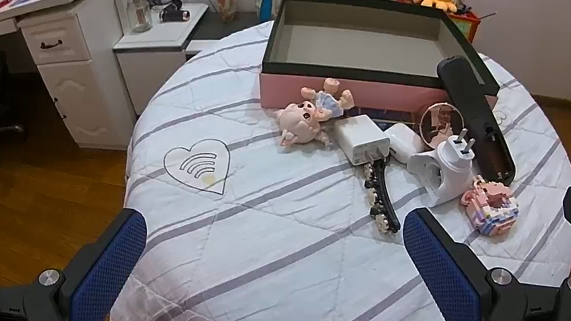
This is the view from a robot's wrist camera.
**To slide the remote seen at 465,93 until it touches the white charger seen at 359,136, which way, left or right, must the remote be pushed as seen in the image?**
left

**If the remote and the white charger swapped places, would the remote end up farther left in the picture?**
yes

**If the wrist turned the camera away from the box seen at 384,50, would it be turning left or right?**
left

